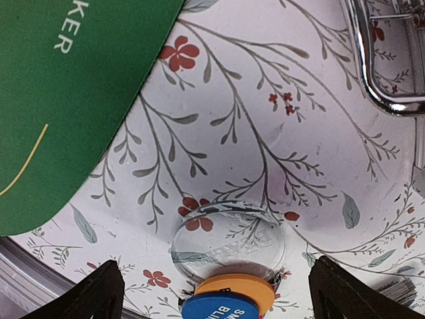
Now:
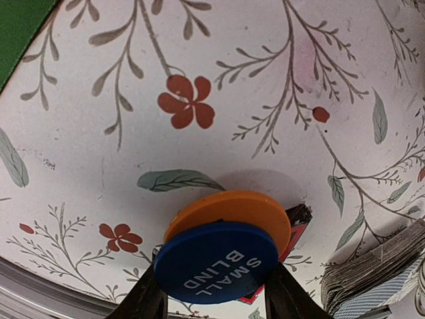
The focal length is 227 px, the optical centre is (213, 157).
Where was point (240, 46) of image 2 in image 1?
[228, 180]
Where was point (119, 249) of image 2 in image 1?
[155, 285]
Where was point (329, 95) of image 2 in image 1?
[298, 203]
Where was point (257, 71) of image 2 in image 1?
[240, 194]
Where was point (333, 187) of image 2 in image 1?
[308, 259]
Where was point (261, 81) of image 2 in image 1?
[243, 200]
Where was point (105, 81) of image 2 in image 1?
[145, 197]
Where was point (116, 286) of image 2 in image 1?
[151, 307]
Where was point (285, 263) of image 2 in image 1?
[274, 305]
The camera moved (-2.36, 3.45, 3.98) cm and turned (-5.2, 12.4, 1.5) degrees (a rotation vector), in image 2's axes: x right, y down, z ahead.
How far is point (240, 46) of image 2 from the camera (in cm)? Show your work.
Match in image 1: (228, 180)
Lens distortion: too large to triangulate
Depth ~ 6.2 cm
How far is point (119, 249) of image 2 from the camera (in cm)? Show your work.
Match in image 1: (155, 285)
Lens distortion: too large to triangulate
Depth ~ 8.9 cm
